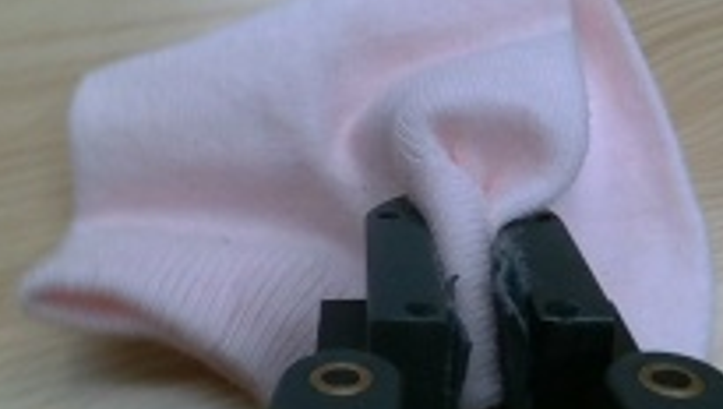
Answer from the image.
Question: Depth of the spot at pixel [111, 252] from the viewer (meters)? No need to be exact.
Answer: Approximately 0.10 metres.

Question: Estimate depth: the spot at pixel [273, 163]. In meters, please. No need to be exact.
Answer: Approximately 0.10 metres.

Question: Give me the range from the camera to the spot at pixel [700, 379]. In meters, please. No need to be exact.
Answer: Approximately 0.07 metres.

